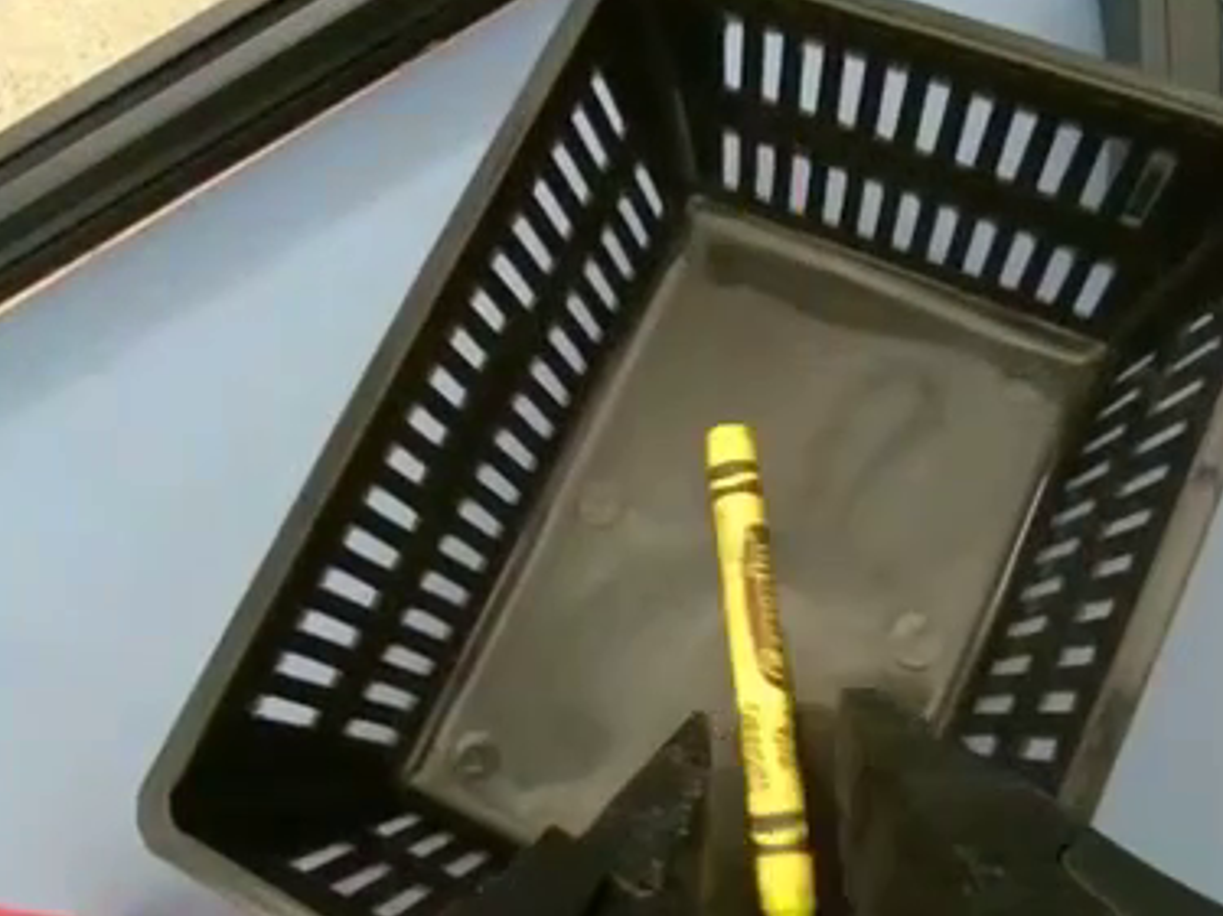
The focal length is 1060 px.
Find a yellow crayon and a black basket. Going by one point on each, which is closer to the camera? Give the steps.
Yellow crayon: pixel (781, 836), depth ≈ 16.4 cm
Black basket: pixel (823, 197), depth ≈ 19.2 cm
Compare the depths: 16.4 < 19.2
Answer: yellow crayon
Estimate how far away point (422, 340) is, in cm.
15.6
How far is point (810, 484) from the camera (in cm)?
19.3
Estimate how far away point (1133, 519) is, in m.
0.15
